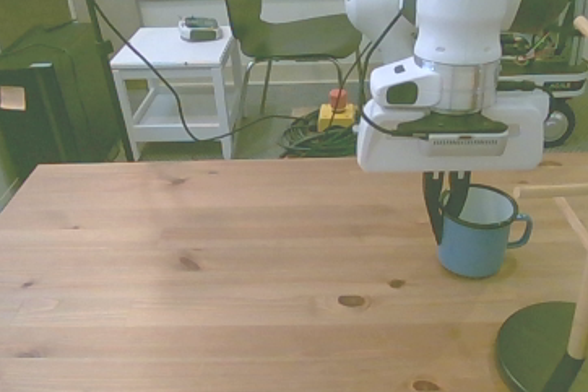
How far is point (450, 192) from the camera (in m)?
0.713
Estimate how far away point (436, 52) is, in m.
0.617
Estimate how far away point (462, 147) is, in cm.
67.9
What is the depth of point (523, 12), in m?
0.669
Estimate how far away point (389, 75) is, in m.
0.656
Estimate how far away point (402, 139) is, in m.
0.674
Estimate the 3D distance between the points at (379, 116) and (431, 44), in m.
0.087
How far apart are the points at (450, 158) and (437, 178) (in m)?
0.030
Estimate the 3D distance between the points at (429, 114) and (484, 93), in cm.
6.0
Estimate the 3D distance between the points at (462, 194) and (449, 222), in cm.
3.7
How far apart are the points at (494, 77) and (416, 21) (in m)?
0.101
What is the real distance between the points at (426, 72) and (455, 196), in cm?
15.4
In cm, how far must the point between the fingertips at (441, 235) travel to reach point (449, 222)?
2.7
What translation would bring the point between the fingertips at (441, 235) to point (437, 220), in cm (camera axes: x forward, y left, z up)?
-2.2, 0.8, 1.8
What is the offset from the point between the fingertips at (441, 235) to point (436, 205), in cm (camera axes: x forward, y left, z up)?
-3.2, 1.1, 3.4
